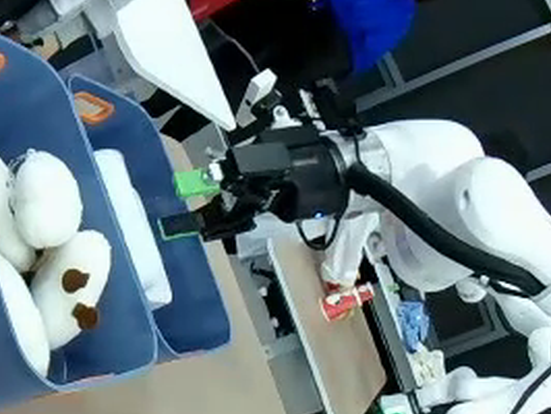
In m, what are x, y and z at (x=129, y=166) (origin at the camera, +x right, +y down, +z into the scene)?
(-0.160, -0.046, 0.822)

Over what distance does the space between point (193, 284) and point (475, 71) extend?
424.8cm

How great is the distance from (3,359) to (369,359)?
7.568ft

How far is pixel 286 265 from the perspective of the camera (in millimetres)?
2035

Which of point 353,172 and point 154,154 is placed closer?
point 353,172

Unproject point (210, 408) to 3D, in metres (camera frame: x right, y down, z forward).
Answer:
(-0.076, 0.241, 0.872)

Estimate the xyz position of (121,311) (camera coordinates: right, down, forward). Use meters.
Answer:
(-0.125, 0.084, 0.597)

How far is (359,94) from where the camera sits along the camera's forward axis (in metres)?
4.935

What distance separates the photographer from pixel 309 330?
1.992 metres

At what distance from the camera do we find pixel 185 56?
160.7 centimetres

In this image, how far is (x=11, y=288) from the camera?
0.490 meters

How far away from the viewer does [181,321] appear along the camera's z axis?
2.594 feet

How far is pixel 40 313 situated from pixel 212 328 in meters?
0.281

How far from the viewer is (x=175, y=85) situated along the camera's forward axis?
1452 millimetres

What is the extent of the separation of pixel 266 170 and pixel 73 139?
6.52 inches

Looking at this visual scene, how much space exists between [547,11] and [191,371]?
14.319ft

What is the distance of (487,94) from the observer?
4.664 m

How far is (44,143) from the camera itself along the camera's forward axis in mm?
631

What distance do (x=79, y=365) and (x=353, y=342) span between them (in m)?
1.930
